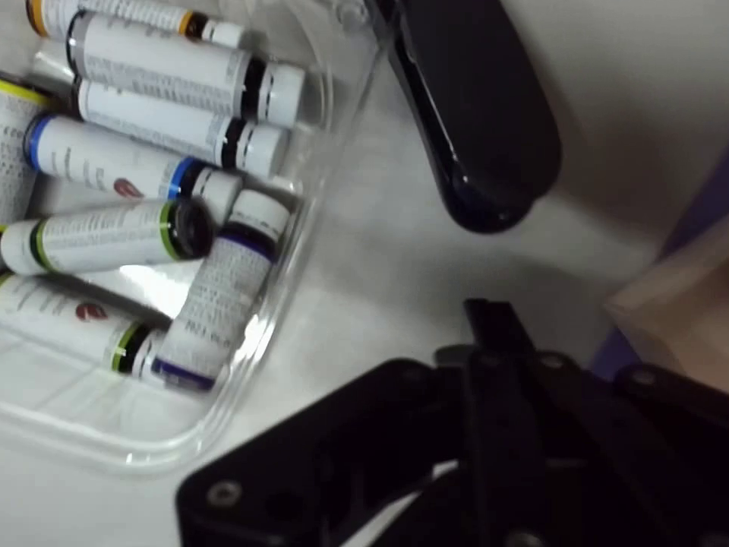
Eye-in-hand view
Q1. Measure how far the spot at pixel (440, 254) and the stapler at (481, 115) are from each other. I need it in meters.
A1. 0.073

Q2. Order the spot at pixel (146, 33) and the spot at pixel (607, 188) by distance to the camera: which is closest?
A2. spot at pixel (146, 33)

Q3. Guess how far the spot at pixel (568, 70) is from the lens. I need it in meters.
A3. 0.233

